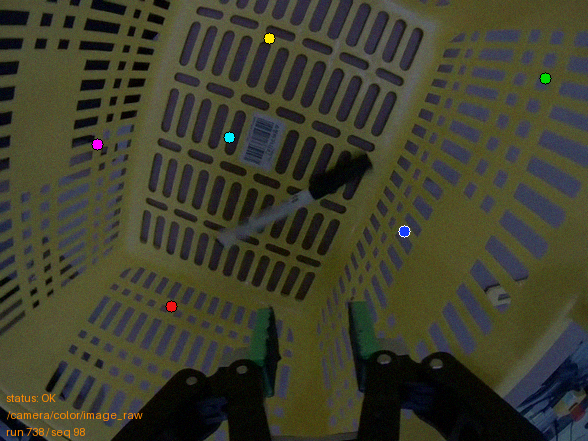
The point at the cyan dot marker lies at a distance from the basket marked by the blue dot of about 14 cm.
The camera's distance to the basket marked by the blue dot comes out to 20 cm.
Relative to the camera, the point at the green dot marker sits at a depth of 11 cm.
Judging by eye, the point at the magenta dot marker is 19 cm from the camera.
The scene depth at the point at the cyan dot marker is 24 cm.
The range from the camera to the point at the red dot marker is 26 cm.
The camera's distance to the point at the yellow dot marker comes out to 21 cm.
